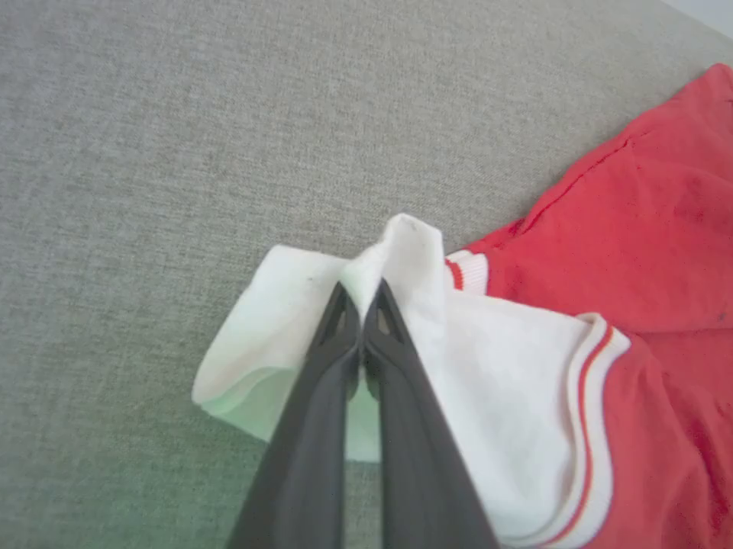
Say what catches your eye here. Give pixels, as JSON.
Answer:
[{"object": "white sleeve", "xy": [510, 365]}]

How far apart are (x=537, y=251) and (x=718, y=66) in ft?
0.785

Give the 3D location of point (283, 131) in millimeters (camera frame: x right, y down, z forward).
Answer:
(-30, -52, 131)

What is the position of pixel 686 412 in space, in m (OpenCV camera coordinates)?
(0.113, 0.049, 0.134)

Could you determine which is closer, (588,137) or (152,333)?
(152,333)

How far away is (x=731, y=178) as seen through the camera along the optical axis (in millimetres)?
193

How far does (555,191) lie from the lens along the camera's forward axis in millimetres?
153

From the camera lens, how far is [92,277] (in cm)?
10.2

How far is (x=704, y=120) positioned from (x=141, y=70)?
289 millimetres

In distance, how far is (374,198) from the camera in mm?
134

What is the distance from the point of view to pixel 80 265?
10.1cm

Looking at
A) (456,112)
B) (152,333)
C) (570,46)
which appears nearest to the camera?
(152,333)

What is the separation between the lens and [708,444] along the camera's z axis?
0.128 m

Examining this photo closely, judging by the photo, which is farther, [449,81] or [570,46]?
[570,46]

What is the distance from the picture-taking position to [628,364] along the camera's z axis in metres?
0.128

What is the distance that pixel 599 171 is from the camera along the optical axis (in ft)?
0.544

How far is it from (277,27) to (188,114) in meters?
0.056
